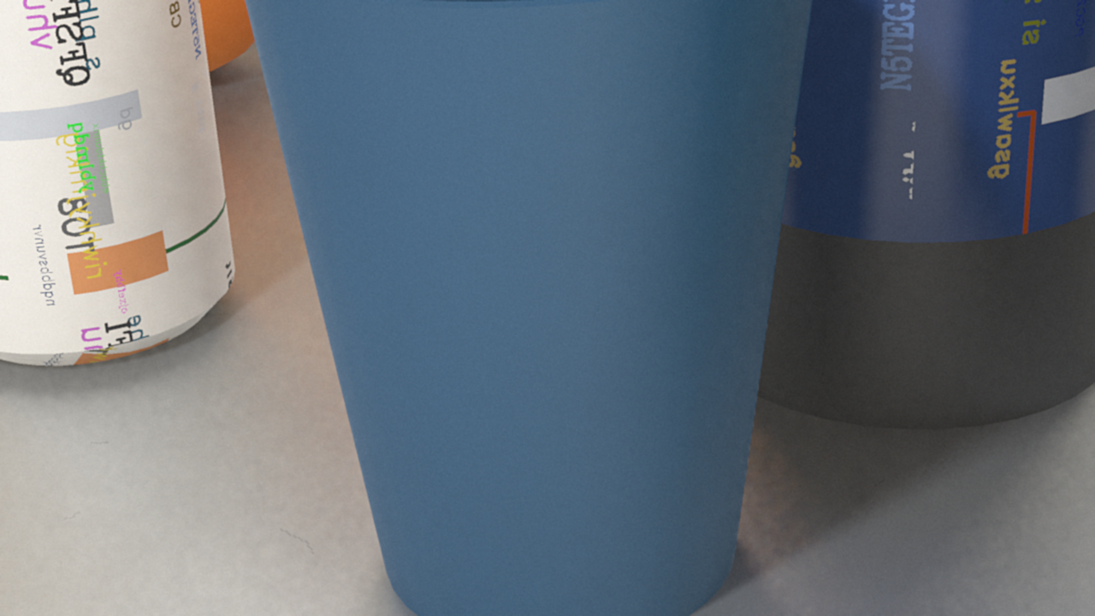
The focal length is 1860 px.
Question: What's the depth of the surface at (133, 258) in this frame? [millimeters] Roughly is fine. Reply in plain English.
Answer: The distance between the camera and the surface at (133, 258) comes out to 394 mm.

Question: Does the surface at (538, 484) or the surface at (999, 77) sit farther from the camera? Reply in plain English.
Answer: Of the surface at (538, 484) and the surface at (999, 77), the more remote from the camera is the surface at (999, 77).

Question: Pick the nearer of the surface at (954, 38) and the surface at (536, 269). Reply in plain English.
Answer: Measured from the camera, the closer of the surface at (954, 38) and the surface at (536, 269) is the surface at (536, 269).

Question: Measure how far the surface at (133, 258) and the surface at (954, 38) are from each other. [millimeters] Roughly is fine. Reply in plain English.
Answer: Measured point to point, the surface at (133, 258) and the surface at (954, 38) are 176 mm apart.

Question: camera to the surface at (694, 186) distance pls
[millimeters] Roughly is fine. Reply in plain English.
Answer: In camera coordinates, the surface at (694, 186) has a depth of 265 mm.

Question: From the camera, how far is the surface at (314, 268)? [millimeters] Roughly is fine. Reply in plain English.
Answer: From the viewpoint of this photo, the surface at (314, 268) is 294 mm away.

